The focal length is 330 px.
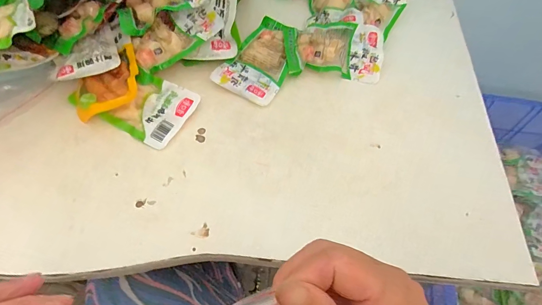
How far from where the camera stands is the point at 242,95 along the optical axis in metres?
0.395

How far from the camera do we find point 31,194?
330 mm

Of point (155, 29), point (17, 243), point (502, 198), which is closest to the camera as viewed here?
point (17, 243)

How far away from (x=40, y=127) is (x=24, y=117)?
0.076 ft

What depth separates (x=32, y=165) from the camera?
0.346 meters

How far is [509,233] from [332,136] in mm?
199

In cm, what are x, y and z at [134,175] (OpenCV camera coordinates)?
(-14.4, 2.4, 34.3)

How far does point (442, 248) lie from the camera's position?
314mm

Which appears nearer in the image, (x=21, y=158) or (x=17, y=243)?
(x=17, y=243)

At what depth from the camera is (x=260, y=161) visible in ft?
1.160

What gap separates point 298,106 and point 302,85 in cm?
3.5

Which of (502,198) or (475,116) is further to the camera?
(475,116)

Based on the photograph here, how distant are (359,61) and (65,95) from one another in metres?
0.362

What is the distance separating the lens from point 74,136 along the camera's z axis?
1.206 ft

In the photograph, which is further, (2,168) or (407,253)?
(2,168)

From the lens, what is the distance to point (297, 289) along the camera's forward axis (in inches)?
6.47

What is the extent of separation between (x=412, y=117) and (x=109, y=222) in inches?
13.87

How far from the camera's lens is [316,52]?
1.338 ft

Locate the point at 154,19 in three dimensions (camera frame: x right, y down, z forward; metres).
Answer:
(-0.140, -0.159, 0.390)

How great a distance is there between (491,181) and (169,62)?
0.389 metres

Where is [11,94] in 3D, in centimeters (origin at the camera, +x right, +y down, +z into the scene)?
(-30.1, -6.7, 37.8)

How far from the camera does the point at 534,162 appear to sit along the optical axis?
61.6cm

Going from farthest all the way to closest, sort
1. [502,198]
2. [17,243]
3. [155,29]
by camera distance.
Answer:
[155,29] > [502,198] > [17,243]
